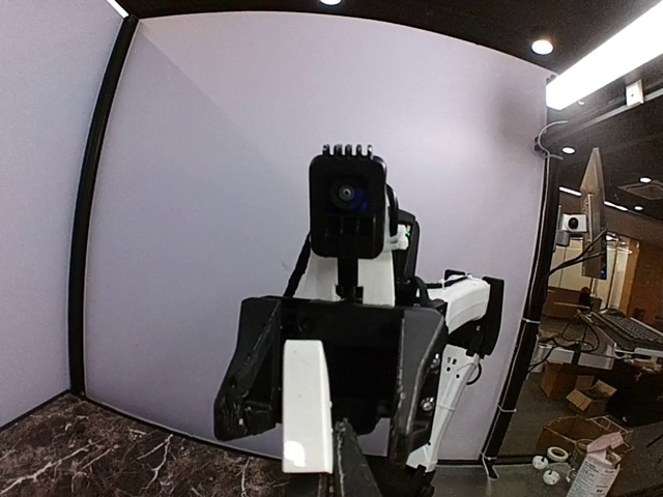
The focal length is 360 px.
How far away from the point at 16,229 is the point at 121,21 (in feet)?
1.85

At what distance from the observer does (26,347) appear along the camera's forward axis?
1.833ft

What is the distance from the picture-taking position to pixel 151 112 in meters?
0.70

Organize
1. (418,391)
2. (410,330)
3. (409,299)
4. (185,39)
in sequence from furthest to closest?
(185,39) > (409,299) > (410,330) > (418,391)

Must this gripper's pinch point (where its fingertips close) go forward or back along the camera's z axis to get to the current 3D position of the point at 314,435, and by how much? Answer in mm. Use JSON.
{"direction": "back", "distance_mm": 22}

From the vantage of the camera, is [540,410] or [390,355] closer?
[390,355]

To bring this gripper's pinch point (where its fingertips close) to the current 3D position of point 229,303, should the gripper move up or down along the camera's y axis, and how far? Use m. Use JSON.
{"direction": "down", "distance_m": 0.056}

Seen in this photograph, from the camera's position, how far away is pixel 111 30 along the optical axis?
2.117 feet

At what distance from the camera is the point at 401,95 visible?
652mm

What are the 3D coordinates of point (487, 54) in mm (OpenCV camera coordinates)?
(355, -421, 630)

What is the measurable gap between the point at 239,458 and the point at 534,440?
243.9 centimetres

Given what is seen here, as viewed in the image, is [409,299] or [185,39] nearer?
[409,299]

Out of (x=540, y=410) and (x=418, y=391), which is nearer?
(x=418, y=391)

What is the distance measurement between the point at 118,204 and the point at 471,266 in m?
0.78

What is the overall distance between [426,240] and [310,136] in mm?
303

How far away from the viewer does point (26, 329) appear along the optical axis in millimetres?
562

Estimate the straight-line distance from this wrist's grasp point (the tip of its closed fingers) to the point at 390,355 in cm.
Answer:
8.8

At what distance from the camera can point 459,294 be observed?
1.271 ft

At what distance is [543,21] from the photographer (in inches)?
74.67

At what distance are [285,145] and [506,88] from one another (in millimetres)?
484

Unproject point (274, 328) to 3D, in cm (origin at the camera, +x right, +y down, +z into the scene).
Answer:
(-2.3, 3.6, 16.1)

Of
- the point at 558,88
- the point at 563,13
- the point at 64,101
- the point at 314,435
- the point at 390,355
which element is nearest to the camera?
the point at 314,435

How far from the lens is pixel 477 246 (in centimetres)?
65.6

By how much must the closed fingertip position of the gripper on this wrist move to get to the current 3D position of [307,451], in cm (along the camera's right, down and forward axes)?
(-0.6, -1.1, -2.5)

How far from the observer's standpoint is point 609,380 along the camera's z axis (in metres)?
2.44

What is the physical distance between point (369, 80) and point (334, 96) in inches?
3.15

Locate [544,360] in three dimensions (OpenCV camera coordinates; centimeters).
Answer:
(46.2, 23.1, 61.7)
